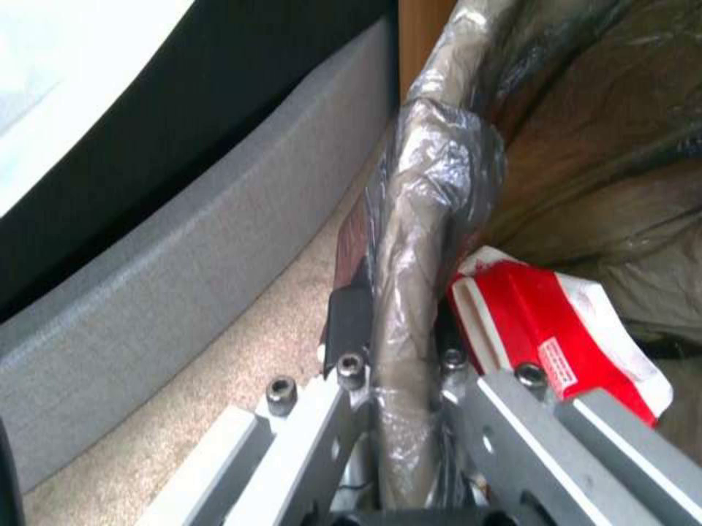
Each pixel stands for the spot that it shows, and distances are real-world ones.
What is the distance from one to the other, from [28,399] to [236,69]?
13.28 inches

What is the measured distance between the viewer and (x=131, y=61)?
0.939ft

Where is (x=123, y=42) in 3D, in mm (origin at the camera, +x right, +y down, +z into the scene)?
(-179, -132, 280)

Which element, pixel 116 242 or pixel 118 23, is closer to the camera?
pixel 118 23

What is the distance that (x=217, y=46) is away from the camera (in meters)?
0.341

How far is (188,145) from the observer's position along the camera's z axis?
14.65 inches

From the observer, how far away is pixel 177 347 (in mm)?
465

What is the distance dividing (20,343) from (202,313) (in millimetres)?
177

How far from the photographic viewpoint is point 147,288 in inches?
15.66

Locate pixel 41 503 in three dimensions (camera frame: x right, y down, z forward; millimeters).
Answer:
(-375, 218, 429)

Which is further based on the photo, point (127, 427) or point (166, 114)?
point (127, 427)

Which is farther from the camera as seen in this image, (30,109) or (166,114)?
(166,114)

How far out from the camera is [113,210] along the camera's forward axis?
0.351 metres

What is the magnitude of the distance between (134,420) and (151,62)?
1.136 ft

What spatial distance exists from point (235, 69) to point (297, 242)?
21.5 centimetres

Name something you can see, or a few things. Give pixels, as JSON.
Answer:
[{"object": "red wrapper", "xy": [556, 329]}]

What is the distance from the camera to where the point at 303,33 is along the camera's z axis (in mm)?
426

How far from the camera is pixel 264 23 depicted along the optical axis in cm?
37.4
